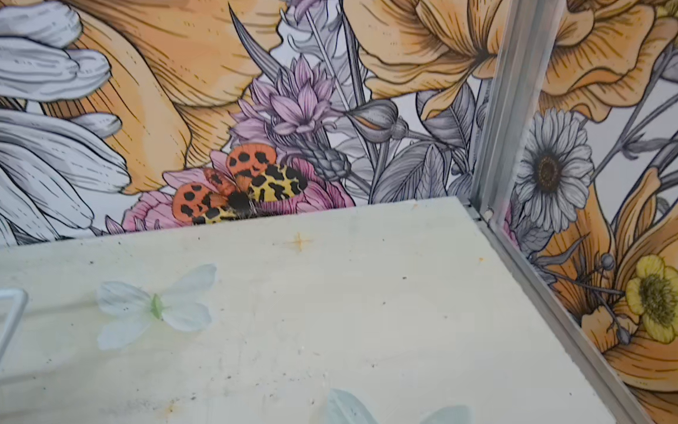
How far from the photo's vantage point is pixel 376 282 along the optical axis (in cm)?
37.0

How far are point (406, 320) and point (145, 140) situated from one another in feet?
1.017

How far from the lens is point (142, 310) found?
35.2 centimetres

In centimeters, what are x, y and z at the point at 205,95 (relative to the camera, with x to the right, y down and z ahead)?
(-12.8, -10.2, 41.8)

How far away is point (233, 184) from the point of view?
1.544ft

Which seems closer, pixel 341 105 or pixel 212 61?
pixel 212 61

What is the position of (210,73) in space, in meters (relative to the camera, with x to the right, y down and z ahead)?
(-0.120, -0.119, 0.409)

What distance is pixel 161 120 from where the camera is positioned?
423mm

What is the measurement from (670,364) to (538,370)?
0.106 m

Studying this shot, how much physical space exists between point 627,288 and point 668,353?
0.058 metres

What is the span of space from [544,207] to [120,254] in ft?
1.478

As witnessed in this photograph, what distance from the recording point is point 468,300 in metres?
0.349

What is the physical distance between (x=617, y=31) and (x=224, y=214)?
1.382 ft

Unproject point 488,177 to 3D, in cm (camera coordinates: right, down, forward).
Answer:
(18.7, -3.7, 48.7)

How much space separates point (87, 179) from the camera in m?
0.438

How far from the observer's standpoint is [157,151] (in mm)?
437

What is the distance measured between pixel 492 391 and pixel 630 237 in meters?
0.176

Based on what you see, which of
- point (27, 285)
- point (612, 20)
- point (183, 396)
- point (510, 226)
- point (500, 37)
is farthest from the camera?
point (510, 226)

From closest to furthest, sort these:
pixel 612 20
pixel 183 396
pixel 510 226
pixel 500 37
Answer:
1. pixel 183 396
2. pixel 612 20
3. pixel 500 37
4. pixel 510 226

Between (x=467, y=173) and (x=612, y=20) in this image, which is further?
(x=467, y=173)

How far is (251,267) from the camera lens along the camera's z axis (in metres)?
0.394

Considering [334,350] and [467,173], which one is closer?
[334,350]

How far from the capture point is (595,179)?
0.355 m
